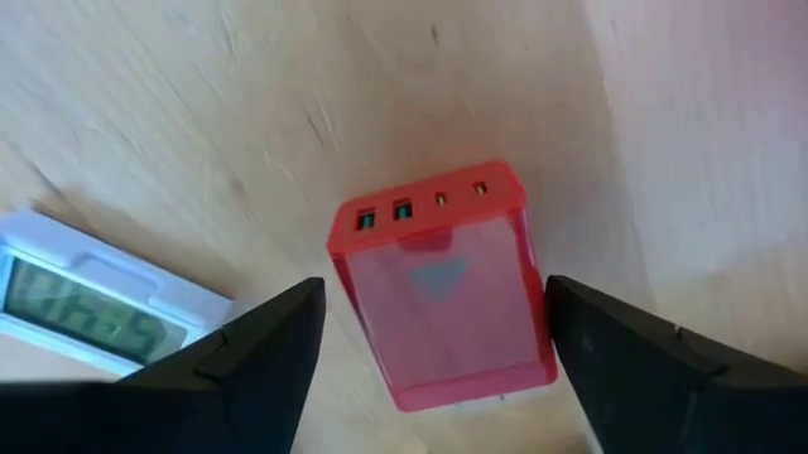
Query: Would a gripper moving from the dark digit display near [48, 302] to the red block near [436, 262] need to go leftward in the frame?
Result: no
Query: Would moving the dark digit display near [48, 302] a bit to the right, as the camera sees it, bring it sideways closer to the red block near [436, 262]?
Result: yes
